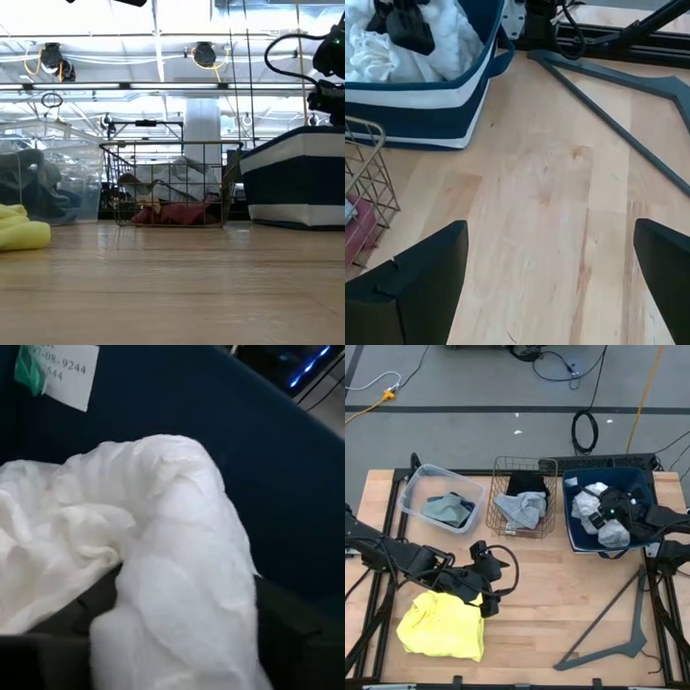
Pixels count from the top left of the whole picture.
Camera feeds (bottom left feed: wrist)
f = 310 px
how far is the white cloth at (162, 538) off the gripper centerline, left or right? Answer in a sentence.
With respect to the gripper tips, the lateral displacement of the white cloth at (162, 538) is 0.006 m to the left.
